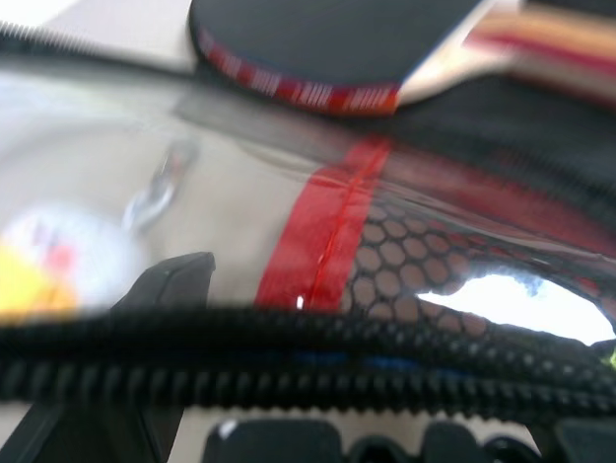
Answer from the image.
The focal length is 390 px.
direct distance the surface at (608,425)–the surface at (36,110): 0.256 meters
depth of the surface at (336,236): 0.145 meters
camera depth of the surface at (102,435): 0.064 meters
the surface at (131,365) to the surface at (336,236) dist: 0.090 meters
